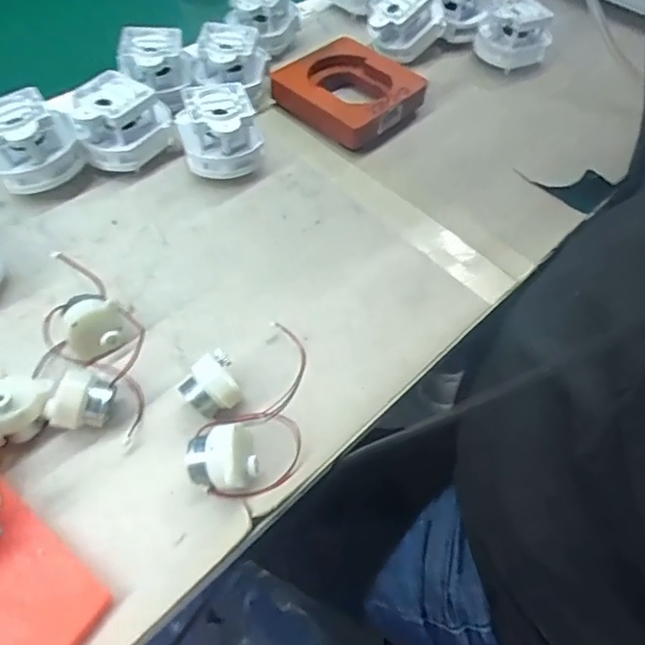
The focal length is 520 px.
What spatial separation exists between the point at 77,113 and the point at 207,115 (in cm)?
8.8

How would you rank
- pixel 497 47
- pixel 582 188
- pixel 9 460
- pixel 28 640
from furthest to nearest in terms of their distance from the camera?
pixel 497 47
pixel 582 188
pixel 9 460
pixel 28 640

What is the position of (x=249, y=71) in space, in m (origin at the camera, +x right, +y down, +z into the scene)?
(-0.059, -0.202, 0.420)

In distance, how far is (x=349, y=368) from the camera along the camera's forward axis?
1.049 ft

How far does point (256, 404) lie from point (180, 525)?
2.90 inches

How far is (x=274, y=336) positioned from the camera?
0.32 metres

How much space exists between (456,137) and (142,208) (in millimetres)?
263

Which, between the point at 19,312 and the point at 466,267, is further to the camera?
the point at 466,267

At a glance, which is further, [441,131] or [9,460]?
[441,131]

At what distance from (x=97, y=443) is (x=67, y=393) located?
0.03 m

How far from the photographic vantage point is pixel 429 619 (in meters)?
0.40

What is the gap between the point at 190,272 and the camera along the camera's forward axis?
0.35 meters

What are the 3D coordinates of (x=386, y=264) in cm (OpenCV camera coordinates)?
(4.5, -4.1, 36.4)

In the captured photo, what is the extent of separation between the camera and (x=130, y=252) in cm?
34.8

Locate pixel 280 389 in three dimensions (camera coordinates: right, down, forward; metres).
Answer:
(-0.025, 0.039, 0.305)

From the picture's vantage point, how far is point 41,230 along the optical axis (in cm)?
35.2

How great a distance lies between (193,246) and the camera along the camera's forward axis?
14.08 inches

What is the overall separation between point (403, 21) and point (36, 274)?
1.236 ft

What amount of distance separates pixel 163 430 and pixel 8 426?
0.07m

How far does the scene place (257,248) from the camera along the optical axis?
0.36 metres

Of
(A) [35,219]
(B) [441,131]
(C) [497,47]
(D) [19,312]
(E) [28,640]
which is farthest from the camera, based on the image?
(C) [497,47]

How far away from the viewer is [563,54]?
51.3 centimetres

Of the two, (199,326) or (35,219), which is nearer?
(199,326)
